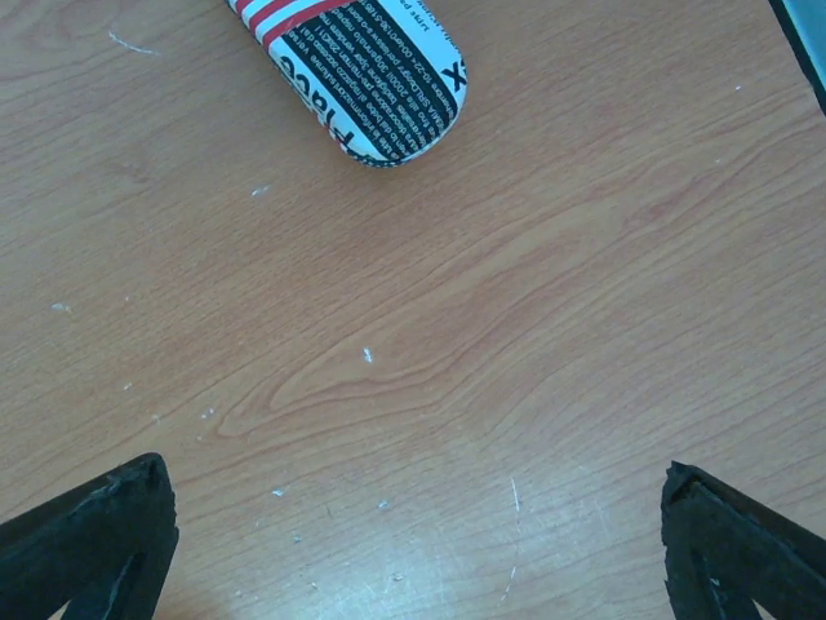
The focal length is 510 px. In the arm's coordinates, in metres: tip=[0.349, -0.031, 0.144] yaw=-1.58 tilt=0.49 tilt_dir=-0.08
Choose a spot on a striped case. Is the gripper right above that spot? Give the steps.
Striped case: pixel (374, 78)
Spot straight below the gripper: (411, 379)
Gap right in the picture ≈ -0.013 m
Gap up in the picture ≈ 0.120 m
Picture right, in the arm's axes = (cos(yaw), sin(yaw)) = (cos(-1.58), sin(-1.58)) = (-0.009, -1.000)
Picture up, in the arm's axes = (-sin(yaw), cos(yaw)) = (1.000, -0.009)
Move = gap right * picture right + gap up * picture up = -0.013 * (-0.009, -1.000) + 0.120 * (1.000, -0.009) = (0.120, 0.012) m
Goal = tip + move = (0.349, -0.031) + (0.120, 0.012) = (0.469, -0.019) m
Length of the move = sqrt(0.120^2 + 0.012^2) = 0.121 m
Lined up (within 0.02 m)? 0.121 >= 0.02, so no
